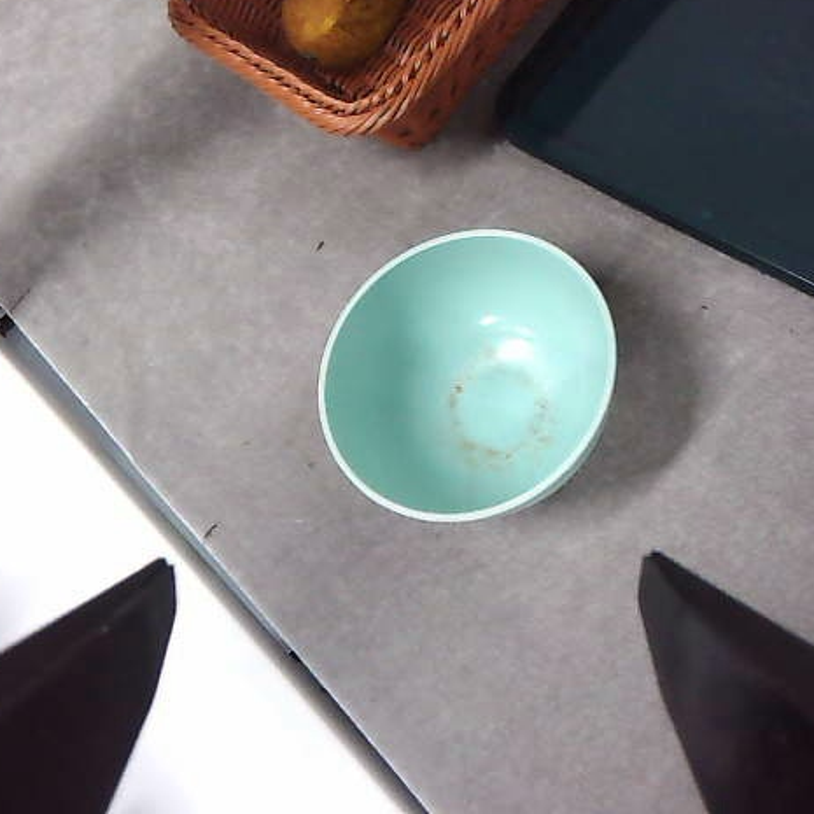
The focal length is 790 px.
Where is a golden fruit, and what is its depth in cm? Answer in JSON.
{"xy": [343, 13], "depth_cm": 41.5}
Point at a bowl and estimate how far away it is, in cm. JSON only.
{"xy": [464, 377], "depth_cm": 35.9}
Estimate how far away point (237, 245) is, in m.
0.45
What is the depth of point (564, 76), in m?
0.40
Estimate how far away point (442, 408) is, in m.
0.36
